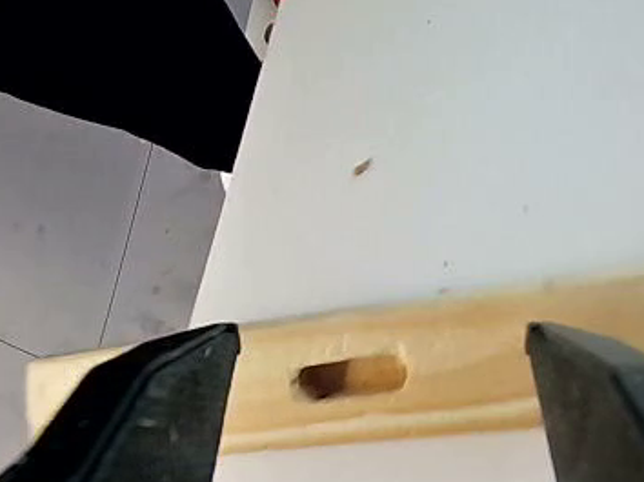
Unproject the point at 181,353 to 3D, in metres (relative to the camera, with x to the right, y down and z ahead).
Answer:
(-0.020, 0.016, 0.081)

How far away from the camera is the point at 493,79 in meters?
0.153

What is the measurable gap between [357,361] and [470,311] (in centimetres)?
3.4

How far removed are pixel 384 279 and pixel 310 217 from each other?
0.030 metres

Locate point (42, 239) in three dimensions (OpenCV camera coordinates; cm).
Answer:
(-48.7, 0.3, 107.4)

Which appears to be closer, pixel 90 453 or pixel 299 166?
pixel 90 453

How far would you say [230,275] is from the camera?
17.9 centimetres

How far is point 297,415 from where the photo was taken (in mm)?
146

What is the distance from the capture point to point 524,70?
150 mm

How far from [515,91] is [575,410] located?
10.2cm

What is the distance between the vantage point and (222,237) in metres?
0.181

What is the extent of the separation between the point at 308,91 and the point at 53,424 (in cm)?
13.0

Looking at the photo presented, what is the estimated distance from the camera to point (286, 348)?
14.5cm

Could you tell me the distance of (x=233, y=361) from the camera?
0.328 feet

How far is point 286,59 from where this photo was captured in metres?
0.179

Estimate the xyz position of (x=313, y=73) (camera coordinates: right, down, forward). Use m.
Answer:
(-0.002, -0.050, 0.176)

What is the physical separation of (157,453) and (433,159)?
112 millimetres

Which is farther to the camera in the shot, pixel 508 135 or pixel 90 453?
pixel 508 135

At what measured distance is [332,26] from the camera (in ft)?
0.574

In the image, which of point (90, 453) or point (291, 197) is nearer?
point (90, 453)

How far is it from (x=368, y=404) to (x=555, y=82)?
0.324 feet
